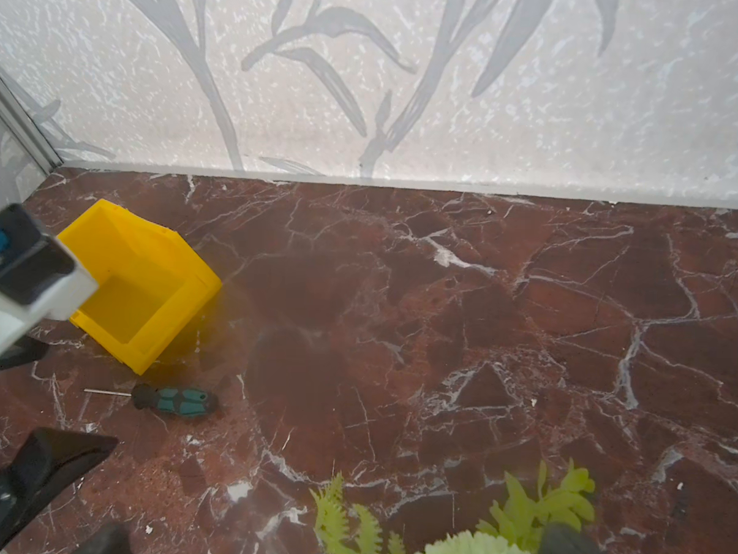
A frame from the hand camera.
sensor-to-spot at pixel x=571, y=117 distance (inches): 19
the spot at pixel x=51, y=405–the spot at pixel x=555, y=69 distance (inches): 24
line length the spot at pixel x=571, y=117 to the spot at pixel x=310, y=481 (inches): 17
